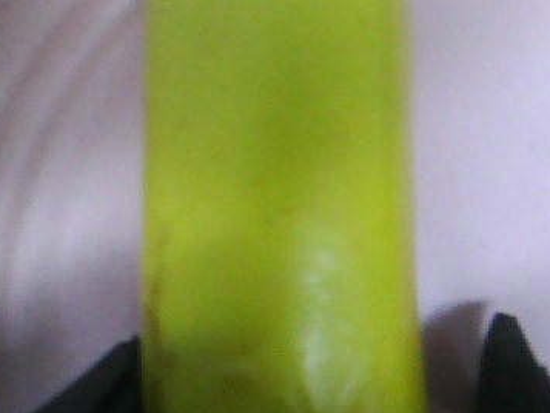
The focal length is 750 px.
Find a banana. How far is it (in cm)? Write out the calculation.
Position in the image: (284, 369)
Edges: (143, 293), (412, 258)
Apparent span = √((412 − 143)² + (293 − 258)²) = 271 px
True span ≈ 3.8 cm
Depth = focal length × true span / apparent span = 750 × 3.8 / 271 = 10.5 cm
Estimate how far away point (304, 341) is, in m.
0.097
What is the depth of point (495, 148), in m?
0.133
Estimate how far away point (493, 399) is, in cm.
11.5
